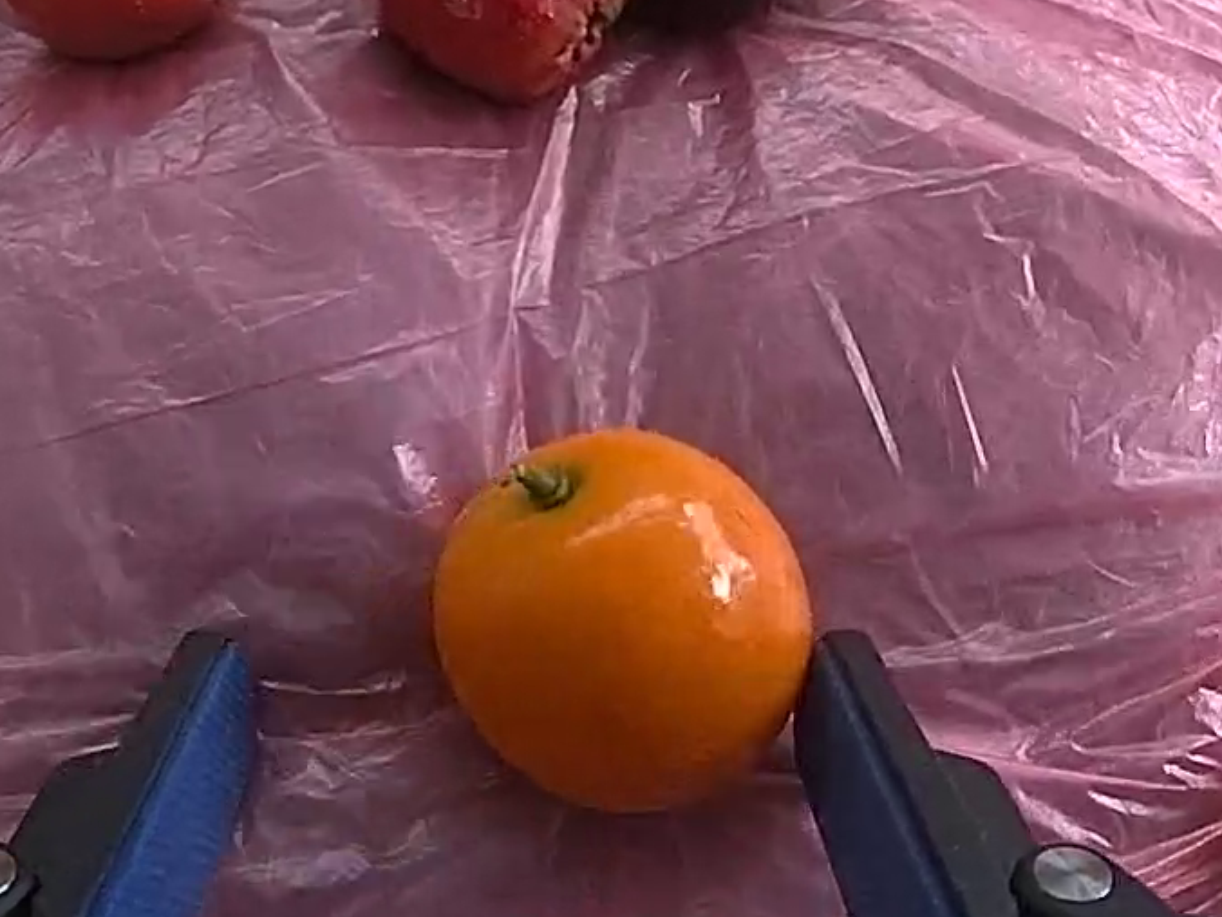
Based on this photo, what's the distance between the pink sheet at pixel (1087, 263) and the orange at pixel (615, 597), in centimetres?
Straight line: 8.9 cm.

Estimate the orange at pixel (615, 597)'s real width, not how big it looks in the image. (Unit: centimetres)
I'd estimate 3.6 cm.

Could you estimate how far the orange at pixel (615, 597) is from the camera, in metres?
Roughly 0.099 m from the viewpoint.

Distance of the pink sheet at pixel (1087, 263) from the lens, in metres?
Estimated at 0.140 m.

